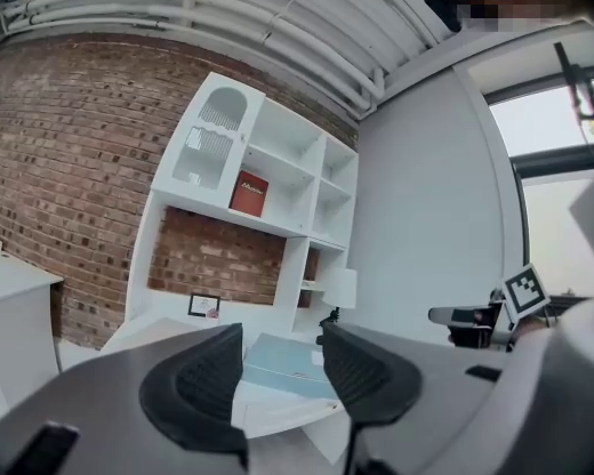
the point at (x=308, y=363) camera distance	461 mm
depth at the point at (x=392, y=252)	1096 mm
depth at the point at (x=415, y=331)	828 mm
dist the point at (x=286, y=294) to the point at (x=304, y=386)	535 mm
Euclidean the point at (x=415, y=331)–the point at (x=308, y=363)	764 mm
